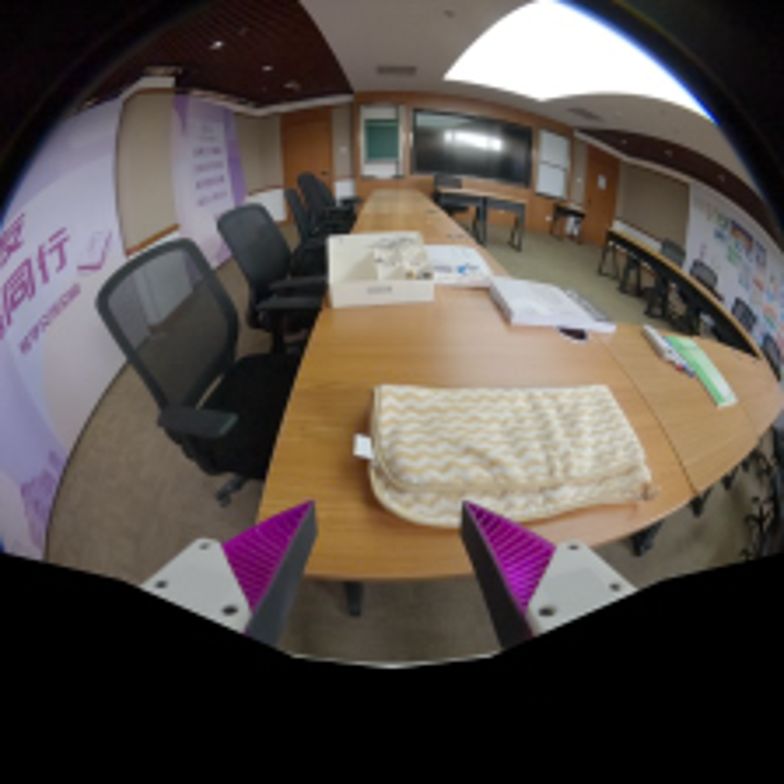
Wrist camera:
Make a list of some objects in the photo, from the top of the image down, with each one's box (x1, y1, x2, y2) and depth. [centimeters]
- large black screen: [413, 108, 532, 186], 400.8 cm
- wooden door: [581, 144, 620, 245], 442.8 cm
- black office chair: [298, 172, 357, 234], 218.1 cm
- black office chair: [434, 175, 469, 217], 389.2 cm
- black office chair: [284, 189, 329, 276], 164.9 cm
- black office chair: [217, 203, 326, 354], 115.5 cm
- white box: [329, 231, 434, 308], 63.7 cm
- black office chair: [94, 238, 298, 504], 67.1 cm
- white book: [424, 245, 490, 287], 71.7 cm
- white book: [490, 276, 616, 332], 59.2 cm
- folded striped towel: [371, 385, 654, 528], 30.9 cm

